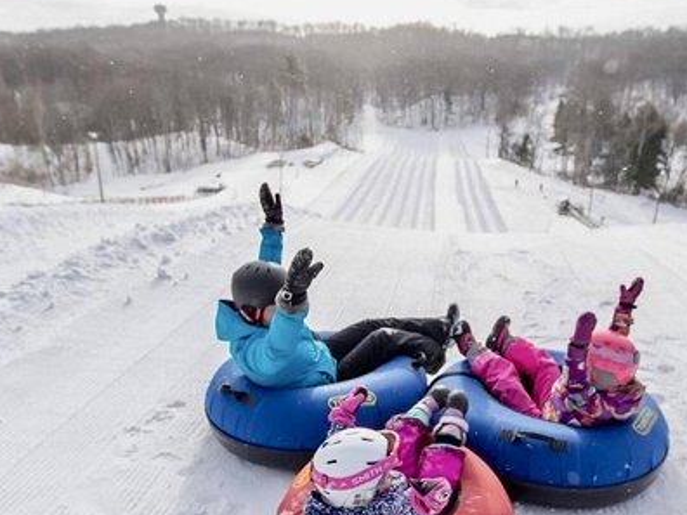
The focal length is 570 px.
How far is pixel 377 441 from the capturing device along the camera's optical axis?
259 centimetres

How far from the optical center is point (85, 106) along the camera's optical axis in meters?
55.5

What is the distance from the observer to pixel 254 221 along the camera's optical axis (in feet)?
34.9

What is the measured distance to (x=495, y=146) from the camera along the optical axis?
65776mm

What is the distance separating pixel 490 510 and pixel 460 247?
6.87 m

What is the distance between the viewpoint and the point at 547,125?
2935 inches

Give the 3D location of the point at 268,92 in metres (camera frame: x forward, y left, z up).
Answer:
(60.30, 7.43, 16.92)

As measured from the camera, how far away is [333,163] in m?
40.0

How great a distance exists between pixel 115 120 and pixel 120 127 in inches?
26.9

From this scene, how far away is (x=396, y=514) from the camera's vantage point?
271 cm

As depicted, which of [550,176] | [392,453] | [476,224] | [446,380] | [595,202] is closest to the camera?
[392,453]

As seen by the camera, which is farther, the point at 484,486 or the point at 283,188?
the point at 283,188

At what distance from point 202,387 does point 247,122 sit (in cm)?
5589

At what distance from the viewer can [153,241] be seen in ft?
29.4

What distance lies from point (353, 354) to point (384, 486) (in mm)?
1847

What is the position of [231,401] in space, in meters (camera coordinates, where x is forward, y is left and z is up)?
(4.10, 0.76, -1.01)

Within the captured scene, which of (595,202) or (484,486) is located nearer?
(484,486)

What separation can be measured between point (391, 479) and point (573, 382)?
1517 mm

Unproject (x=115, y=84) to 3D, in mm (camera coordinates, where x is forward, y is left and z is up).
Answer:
(56634, 20936, 16175)

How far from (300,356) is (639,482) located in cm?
238

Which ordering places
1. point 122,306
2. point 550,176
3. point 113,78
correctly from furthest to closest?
point 113,78 > point 550,176 > point 122,306

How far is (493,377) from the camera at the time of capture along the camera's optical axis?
4.15 m

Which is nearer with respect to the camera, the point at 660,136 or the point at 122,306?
the point at 122,306
